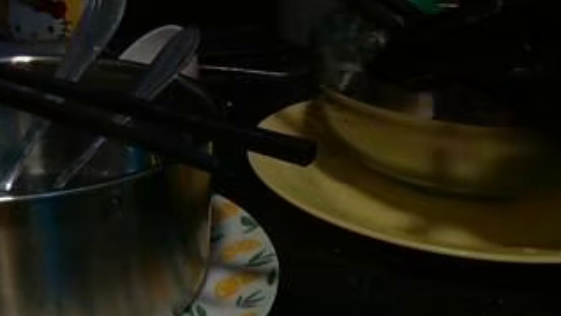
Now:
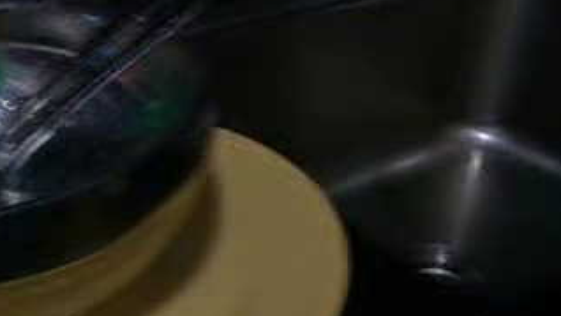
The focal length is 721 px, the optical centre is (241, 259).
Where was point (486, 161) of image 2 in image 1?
out of view
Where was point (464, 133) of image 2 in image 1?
out of view
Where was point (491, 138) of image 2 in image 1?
out of view
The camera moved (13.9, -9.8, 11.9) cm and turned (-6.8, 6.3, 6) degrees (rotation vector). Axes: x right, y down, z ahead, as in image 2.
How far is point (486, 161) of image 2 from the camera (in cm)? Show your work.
Match in image 1: out of view, so can't triangulate
Depth ≈ 76.8 cm
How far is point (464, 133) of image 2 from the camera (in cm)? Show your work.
Match in image 1: out of view, so can't triangulate
Depth ≈ 77.8 cm
